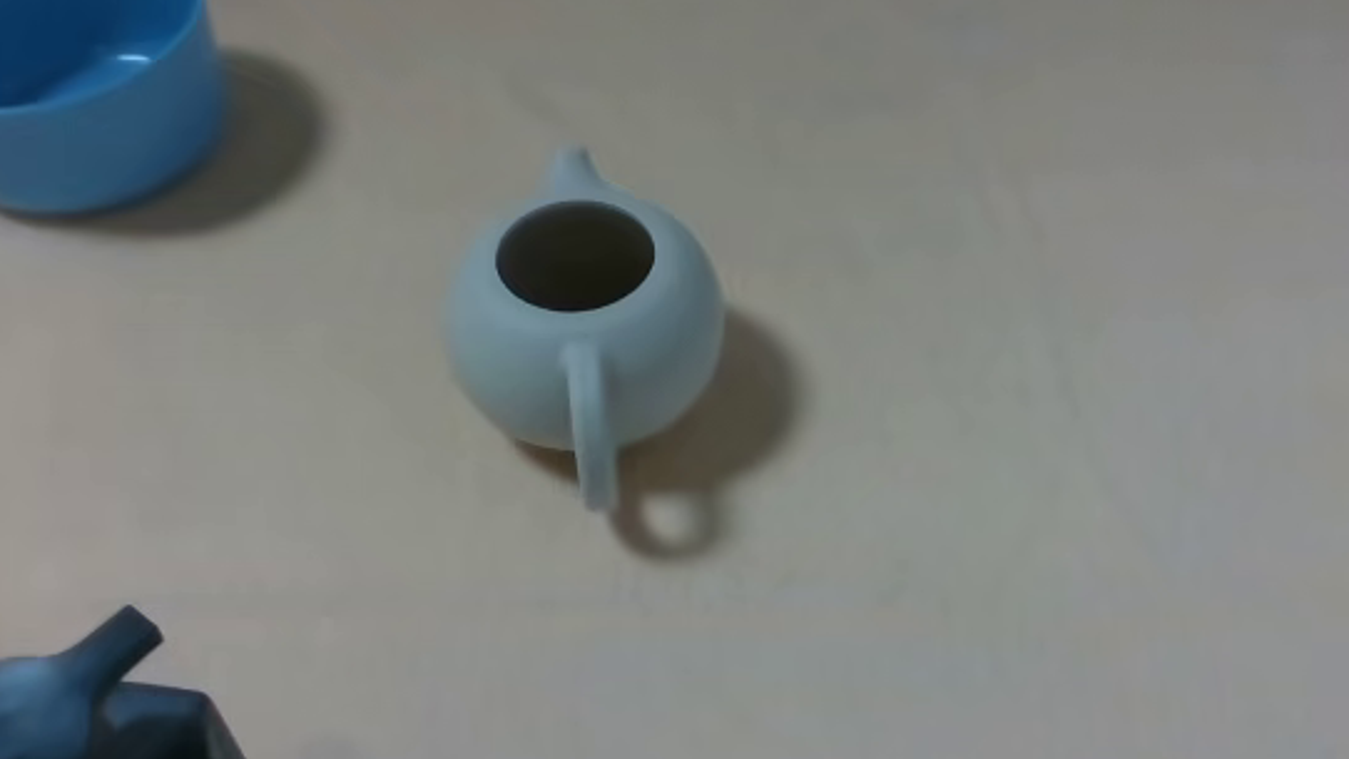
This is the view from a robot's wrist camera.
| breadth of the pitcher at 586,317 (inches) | 3 |
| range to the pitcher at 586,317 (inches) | 17 |
